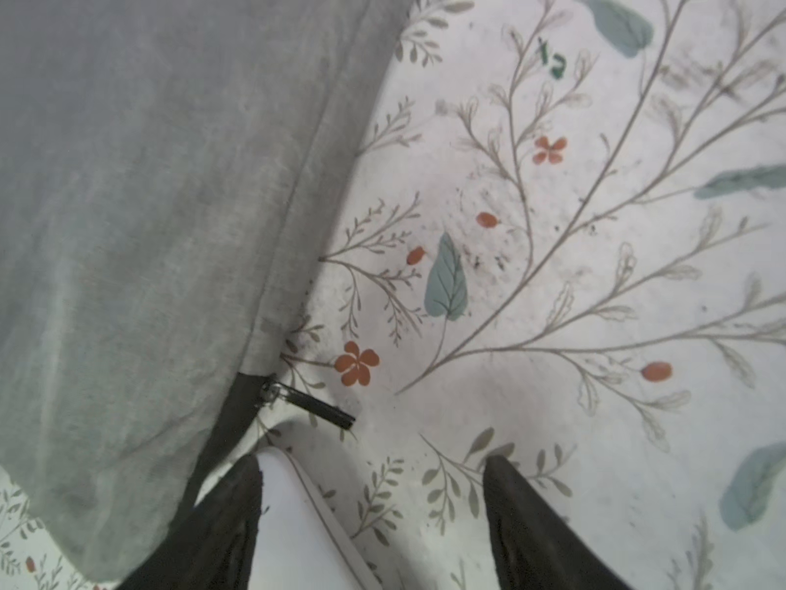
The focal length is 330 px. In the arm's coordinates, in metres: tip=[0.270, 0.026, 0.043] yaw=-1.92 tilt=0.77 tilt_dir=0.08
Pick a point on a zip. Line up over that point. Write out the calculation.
Zip: at (329, 412)
Spot straight below the gripper: (408, 452)
Offset right in the image ≈ -0.033 m
Offset up in the image ≈ 0.012 m
Image right, in the arm's axes = (cos(yaw), sin(yaw)) = (cos(-1.92), sin(-1.92)) = (-0.342, -0.940)
Image up, in the arm's axes = (-sin(yaw), cos(yaw)) = (0.940, -0.342)
Move = offset right × image right + offset up × image up = -0.033 × (-0.342, -0.940) + 0.012 × (0.940, -0.342) = (0.023, 0.027) m
Target = tip + move = (0.270, 0.026) + (0.023, 0.027) = (0.293, 0.053) m
Length of the move = √(0.023² + 0.027²) = 0.035 m
Lined up before the move (within 0.02 m)? 0.035 ≥ 0.02, so no
